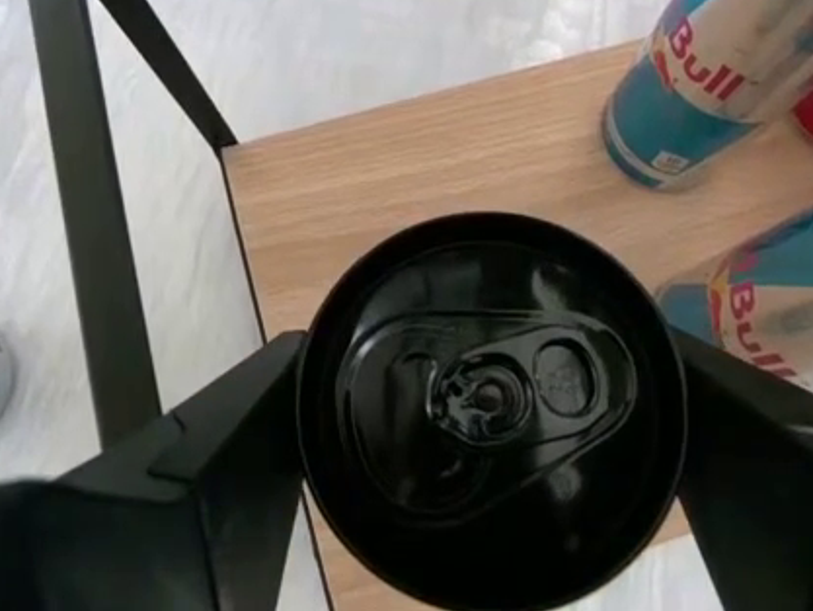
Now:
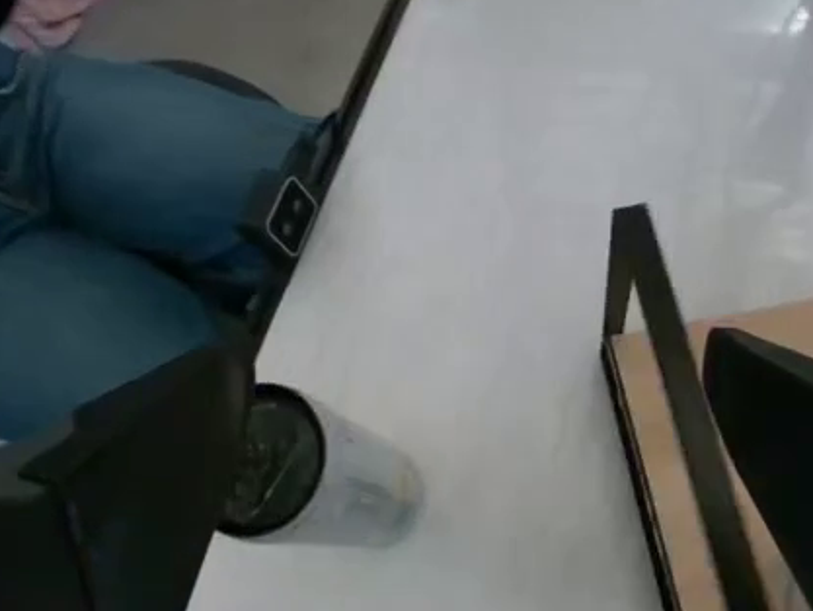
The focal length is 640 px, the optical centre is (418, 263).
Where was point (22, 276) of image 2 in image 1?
out of view
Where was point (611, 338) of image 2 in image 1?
[222, 154]
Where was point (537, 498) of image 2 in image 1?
[161, 351]
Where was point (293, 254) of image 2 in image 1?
out of view
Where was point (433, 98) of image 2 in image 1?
out of view
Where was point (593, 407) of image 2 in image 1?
[228, 237]
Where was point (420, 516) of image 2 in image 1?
[16, 393]
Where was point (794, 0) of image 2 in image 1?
out of view
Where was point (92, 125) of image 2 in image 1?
out of view
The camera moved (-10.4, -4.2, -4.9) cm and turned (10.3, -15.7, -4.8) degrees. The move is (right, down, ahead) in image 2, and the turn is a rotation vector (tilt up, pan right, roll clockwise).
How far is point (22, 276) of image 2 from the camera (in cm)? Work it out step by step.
In image 1: out of view, so can't triangulate
Depth ≈ 60.1 cm
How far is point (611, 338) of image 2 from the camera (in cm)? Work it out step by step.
In image 1: (222, 154)
Lens distortion: small
Without the rotation = (222, 154) rotated by (-10.3, 15.7, 4.8) degrees = (409, 265)
Parallax in x = 409 − 611 = -202 px
Pixels from centre = 409 − 418 = -9 px
Depth = (focal length × move right − pixels from centre × move ahead) / parallax = (640 × (-10.4) − (-9) × (-4.9)) / (-202) = (-6656 − 44.1) / (-202) = -6700.1 / (-202) = 33.2 cm
